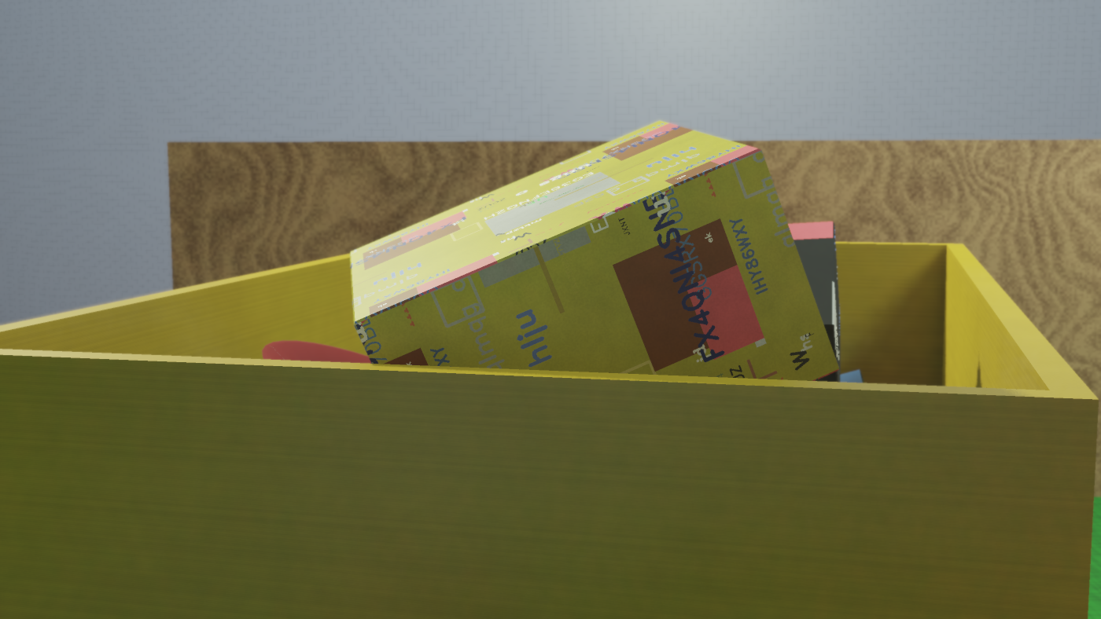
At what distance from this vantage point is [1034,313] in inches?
42.17

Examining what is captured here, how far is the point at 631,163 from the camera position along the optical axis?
0.514 metres

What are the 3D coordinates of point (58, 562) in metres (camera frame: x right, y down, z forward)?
(-0.170, 0.088, 0.454)

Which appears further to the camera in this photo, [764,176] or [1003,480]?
[764,176]

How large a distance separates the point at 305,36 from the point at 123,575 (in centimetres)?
403.2

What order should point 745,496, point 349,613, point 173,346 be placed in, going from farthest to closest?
point 173,346
point 349,613
point 745,496

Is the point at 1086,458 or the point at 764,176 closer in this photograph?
the point at 1086,458

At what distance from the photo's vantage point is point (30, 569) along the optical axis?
458 millimetres

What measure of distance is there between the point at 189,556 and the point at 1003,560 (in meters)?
0.260

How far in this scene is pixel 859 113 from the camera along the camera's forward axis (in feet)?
12.552

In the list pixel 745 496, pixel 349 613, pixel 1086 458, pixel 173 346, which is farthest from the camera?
pixel 173 346

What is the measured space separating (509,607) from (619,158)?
20.2 cm

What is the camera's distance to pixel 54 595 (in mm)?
456

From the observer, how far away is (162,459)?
440 millimetres

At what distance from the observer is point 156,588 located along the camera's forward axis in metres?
0.446

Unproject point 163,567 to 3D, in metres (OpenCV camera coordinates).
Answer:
(-0.131, 0.088, 0.445)

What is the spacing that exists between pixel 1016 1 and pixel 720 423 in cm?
362.0

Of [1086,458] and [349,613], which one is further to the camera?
[349,613]

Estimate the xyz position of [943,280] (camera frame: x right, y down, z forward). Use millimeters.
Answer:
(281, -21, 939)

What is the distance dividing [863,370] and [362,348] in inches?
14.42

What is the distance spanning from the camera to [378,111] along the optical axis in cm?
425.9

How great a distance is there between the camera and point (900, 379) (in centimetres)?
95.5

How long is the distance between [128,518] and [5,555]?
52mm
